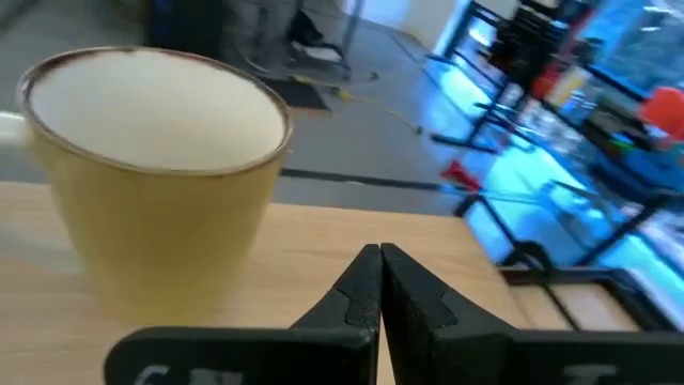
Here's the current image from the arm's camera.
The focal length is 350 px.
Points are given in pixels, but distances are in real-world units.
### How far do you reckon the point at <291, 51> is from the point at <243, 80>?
approximately 3.14 m

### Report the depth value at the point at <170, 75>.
approximately 0.16 m

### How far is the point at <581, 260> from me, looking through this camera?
approximately 2.18 m

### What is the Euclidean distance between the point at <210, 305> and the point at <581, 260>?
approximately 2.57 m

